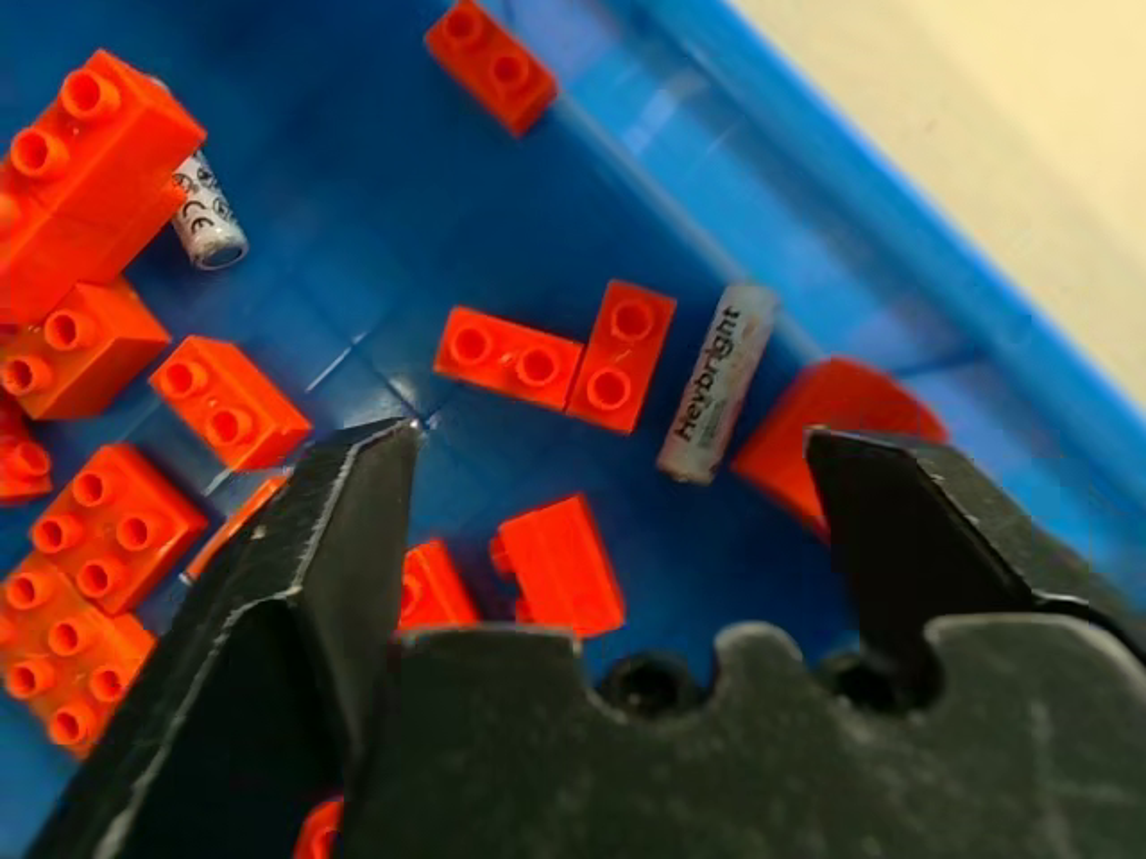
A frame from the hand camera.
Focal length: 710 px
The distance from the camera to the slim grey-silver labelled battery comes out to 16.1 centimeters.
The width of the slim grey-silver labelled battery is 1.3 centimeters.
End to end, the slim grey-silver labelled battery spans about 4.8 centimeters.
